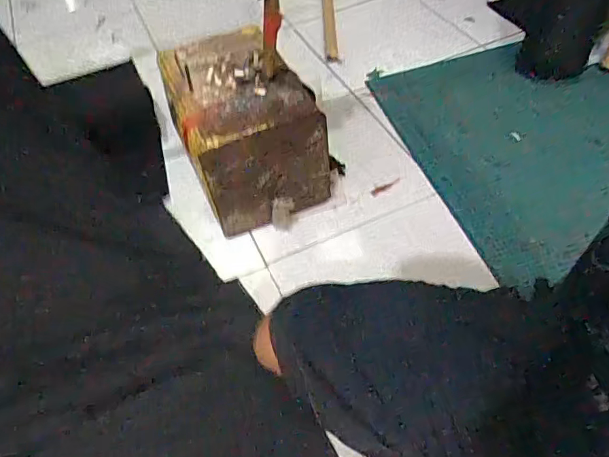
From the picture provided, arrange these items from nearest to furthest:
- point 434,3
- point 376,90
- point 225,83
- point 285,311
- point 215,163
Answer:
point 285,311 → point 215,163 → point 225,83 → point 376,90 → point 434,3

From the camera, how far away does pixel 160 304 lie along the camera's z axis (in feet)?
2.968

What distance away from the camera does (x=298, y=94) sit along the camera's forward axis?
90.8cm

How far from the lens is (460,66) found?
54.95 inches

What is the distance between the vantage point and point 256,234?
1002 millimetres

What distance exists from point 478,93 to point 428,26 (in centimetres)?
61.7

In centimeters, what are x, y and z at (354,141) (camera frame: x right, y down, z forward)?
(11.6, -20.3, 116.3)

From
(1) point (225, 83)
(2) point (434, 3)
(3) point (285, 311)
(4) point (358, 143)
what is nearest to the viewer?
(3) point (285, 311)

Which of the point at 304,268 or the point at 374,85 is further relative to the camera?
the point at 374,85

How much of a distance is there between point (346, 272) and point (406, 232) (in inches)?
6.08

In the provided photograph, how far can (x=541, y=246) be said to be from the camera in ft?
3.527

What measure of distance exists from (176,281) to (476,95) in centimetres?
96.5

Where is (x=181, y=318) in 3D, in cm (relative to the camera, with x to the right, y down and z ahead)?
(-22.0, 16.2, 89.8)

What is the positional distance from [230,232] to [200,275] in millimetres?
108

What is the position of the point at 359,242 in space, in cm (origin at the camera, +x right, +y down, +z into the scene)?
(11.1, 2.8, 100.0)

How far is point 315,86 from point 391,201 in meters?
0.677

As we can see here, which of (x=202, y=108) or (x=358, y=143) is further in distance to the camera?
(x=358, y=143)

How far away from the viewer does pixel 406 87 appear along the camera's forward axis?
1.326 m

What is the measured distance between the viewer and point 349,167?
1091mm

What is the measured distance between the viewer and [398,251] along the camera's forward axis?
99.7 centimetres

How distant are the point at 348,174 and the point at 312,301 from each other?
500 millimetres

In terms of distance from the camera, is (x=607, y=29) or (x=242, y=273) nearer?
(x=242, y=273)

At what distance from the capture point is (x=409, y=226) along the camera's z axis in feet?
3.351
